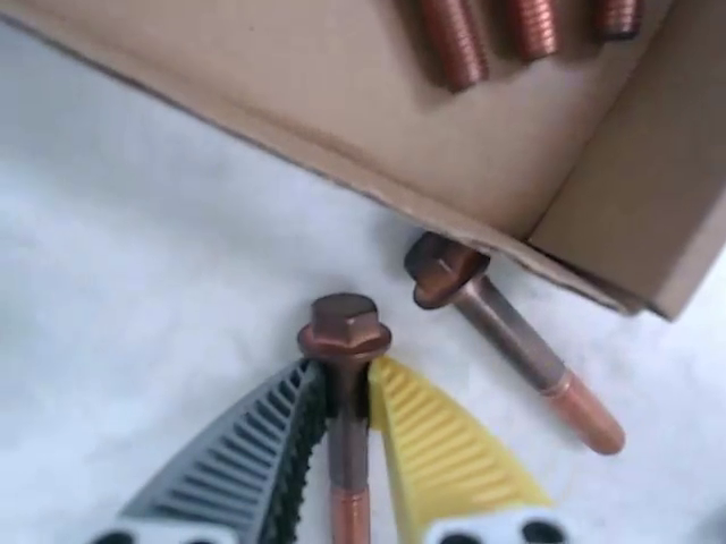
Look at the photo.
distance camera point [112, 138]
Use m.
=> about 0.107 metres
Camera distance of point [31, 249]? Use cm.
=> about 11.0 centimetres
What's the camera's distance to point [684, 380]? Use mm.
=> about 131 millimetres
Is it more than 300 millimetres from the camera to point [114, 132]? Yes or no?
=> no
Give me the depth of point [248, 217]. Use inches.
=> about 4.4 inches
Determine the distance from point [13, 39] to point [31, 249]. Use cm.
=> about 4.2 centimetres
